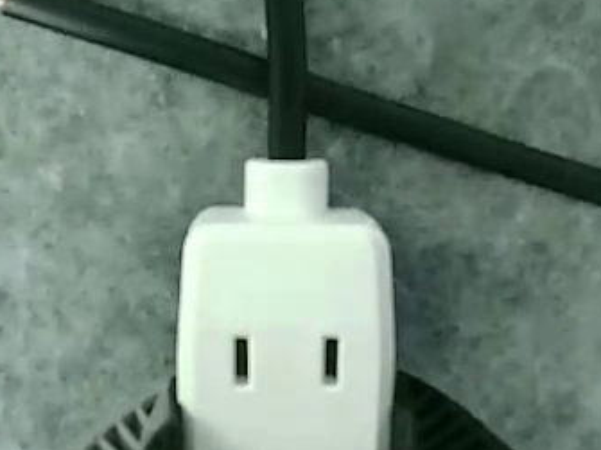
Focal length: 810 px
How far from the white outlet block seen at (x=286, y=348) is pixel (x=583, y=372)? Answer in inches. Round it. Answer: 2
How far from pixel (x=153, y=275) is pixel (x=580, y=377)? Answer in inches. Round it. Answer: 3
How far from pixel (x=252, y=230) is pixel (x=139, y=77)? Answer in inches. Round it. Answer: 1
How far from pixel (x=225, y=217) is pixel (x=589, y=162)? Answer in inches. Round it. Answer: 2
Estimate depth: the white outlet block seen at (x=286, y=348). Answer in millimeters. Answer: 107
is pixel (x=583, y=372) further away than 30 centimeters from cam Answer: No.
